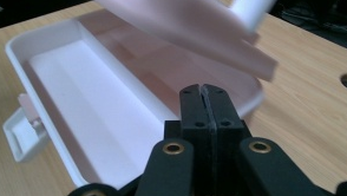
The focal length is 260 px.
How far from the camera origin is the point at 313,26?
1770 mm

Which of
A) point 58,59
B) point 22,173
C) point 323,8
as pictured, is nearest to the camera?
point 58,59

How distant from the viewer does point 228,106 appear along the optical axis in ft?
0.298

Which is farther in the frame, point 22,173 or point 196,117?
point 22,173

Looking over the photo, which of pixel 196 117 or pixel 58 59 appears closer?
pixel 196 117

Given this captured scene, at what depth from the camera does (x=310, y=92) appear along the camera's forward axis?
38.6cm

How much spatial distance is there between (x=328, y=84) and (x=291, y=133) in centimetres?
13.3

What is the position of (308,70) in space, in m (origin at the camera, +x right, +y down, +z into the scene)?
(0.228, -0.047, 0.423)

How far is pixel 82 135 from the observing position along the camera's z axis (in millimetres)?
208

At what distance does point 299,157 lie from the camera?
0.309m

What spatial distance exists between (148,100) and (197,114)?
138 mm

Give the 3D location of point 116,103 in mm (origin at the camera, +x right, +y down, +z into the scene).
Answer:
(-51, 4, 233)

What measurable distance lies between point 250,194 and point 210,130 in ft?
0.069

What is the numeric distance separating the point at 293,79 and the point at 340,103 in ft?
0.245

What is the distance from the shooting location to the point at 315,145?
12.60 inches

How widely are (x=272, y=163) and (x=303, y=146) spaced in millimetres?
297

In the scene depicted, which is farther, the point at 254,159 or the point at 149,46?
the point at 149,46

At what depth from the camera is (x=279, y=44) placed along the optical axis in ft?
1.572

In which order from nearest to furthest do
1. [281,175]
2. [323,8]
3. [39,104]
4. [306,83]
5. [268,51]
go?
[281,175] → [39,104] → [306,83] → [268,51] → [323,8]

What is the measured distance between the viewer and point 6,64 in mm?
451

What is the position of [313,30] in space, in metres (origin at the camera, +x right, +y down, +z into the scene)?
(0.979, -0.475, 1.741)

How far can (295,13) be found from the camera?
6.245 feet

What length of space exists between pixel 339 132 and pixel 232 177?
324 mm
